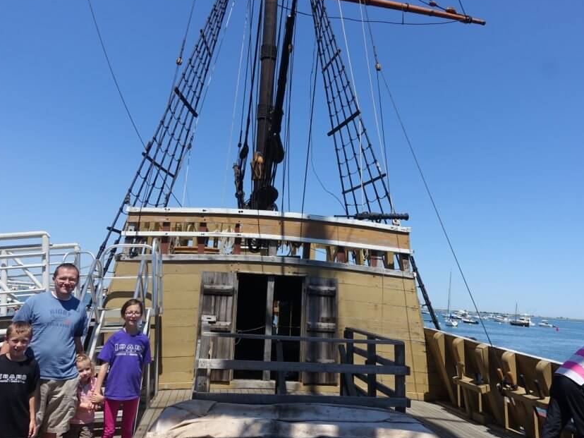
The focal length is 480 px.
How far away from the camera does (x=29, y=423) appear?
9.49ft

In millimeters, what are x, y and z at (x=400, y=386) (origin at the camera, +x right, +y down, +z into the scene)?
(1208, 1854, 5290)

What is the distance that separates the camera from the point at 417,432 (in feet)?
13.4

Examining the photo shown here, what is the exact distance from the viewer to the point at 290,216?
7805 millimetres

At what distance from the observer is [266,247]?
7.87 metres

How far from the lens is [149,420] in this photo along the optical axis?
5.41 meters

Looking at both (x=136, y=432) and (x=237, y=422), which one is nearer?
(x=237, y=422)

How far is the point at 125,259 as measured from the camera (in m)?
7.36

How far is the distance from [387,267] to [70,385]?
570cm

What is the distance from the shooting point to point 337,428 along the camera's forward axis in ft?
13.4

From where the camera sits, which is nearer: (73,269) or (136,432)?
(73,269)

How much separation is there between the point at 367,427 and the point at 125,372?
210cm

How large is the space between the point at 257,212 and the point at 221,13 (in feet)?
32.0

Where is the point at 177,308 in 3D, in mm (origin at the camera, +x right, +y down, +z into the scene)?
(-1752, 1370, 7264)

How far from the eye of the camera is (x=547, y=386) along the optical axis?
5102mm

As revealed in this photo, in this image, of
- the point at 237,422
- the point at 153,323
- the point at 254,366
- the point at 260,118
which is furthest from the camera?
the point at 260,118

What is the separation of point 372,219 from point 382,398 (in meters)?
5.65

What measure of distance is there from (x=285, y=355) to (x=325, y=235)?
379 cm

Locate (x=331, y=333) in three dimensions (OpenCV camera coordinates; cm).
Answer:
(61, 179, 745)

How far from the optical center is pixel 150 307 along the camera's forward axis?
6517 mm

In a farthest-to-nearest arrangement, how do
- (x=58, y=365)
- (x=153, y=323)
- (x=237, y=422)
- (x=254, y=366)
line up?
(x=153, y=323)
(x=254, y=366)
(x=237, y=422)
(x=58, y=365)

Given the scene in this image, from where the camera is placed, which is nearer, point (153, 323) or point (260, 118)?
point (153, 323)

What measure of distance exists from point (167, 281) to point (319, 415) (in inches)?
148
